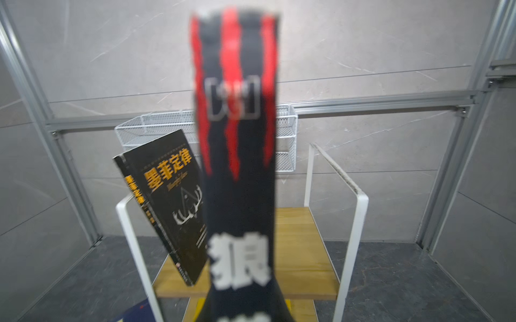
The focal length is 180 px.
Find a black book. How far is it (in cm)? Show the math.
Pixel: (158, 167)
Edge pixels: (147, 143), (206, 260)
Apparent span = sqrt((206 - 147)^2 + (260 - 143)^2) = 131 px
Actual span: about 21.1 cm
Distance = focal length * actual span / apparent span = 180 * 21.1 / 131 = 29.0 cm
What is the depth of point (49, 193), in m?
0.602
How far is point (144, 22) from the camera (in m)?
0.460
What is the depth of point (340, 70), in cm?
45.5
